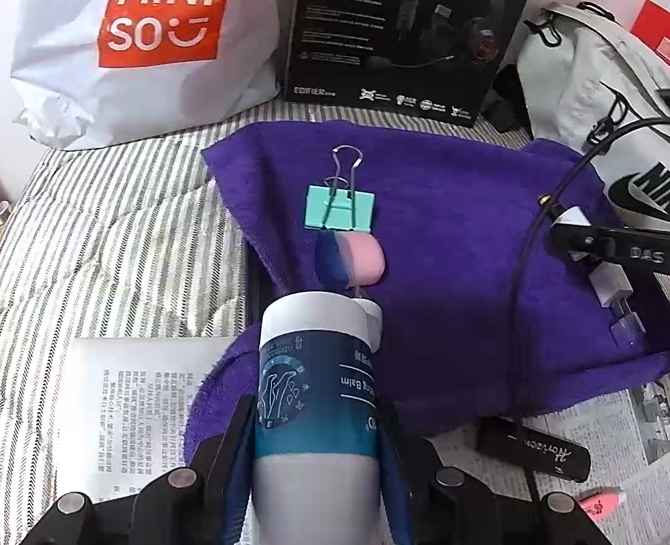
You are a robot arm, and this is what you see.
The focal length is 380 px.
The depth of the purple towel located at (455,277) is 9 inches.
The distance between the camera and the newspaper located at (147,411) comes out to 6 inches.
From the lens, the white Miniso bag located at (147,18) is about 7 inches away.
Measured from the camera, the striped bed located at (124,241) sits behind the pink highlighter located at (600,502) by 3 inches.
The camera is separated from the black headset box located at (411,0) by 10 inches.
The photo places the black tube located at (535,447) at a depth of 7 inches.
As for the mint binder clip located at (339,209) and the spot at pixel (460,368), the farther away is the mint binder clip located at (339,209).
